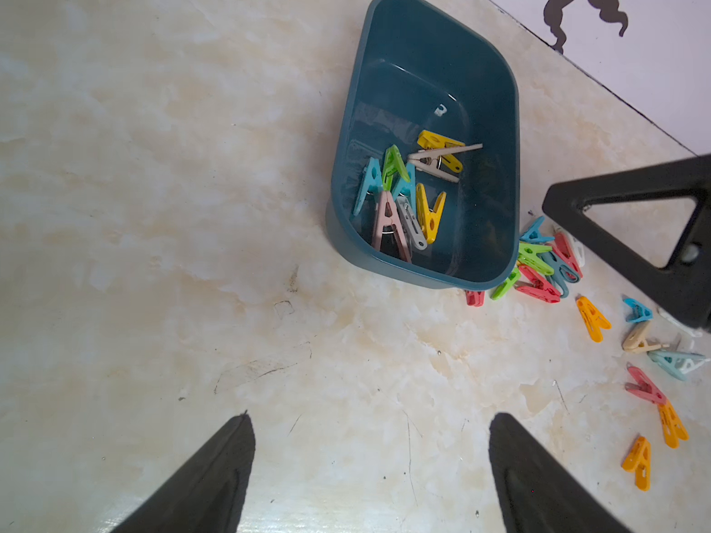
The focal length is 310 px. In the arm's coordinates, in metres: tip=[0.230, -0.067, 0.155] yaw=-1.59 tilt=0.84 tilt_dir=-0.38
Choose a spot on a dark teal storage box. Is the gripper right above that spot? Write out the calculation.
Dark teal storage box: pixel (447, 71)
Spot straight below the gripper: (293, 397)
Error right in the image ≈ 0.139 m
Error up in the image ≈ 0.304 m
Image right, in the arm's axes = (cos(yaw), sin(yaw)) = (cos(-1.59), sin(-1.59)) = (-0.019, -1.000)
Image up, in the arm's axes = (-sin(yaw), cos(yaw)) = (1.000, -0.019)
Move = error right × image right + error up × image up = 0.139 × (-0.019, -1.000) + 0.304 × (1.000, -0.019) = (0.301, -0.145) m
Goal = tip + move = (0.230, -0.067) + (0.301, -0.145) = (0.531, -0.212) m
Length of the move = √(0.301² + (-0.145)²) = 0.334 m
Lined up (within 0.02 m)? 0.334 ≥ 0.02, so no
